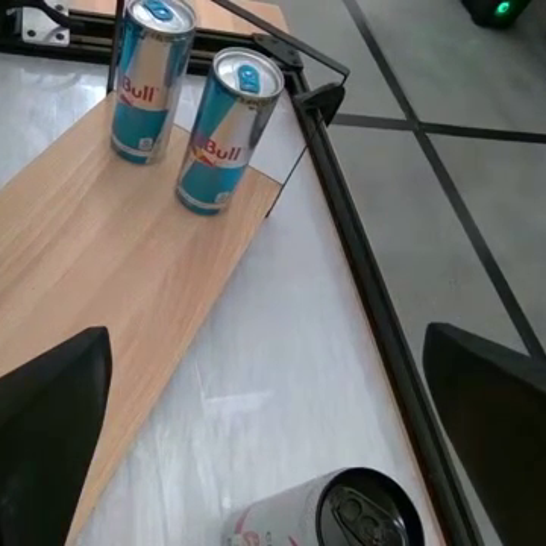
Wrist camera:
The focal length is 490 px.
If a pan meant to centre the slim can seen at column 146, row 61 went the right way but far too far, which edge of the view would the slim can seen at column 146, row 61 drift toward, right or left?
A: left B: right
Answer:
B
Turn the image upside down: which of the slim can seen at column 146, row 61 or the silver can seen at column 348, row 508 would now appear lower?
A: the silver can B: the slim can
Answer:
B
Coming at the slim can seen at column 146, row 61 from the side opposite the gripper: is that from the left or right in the image?
A: left B: right
Answer:
A
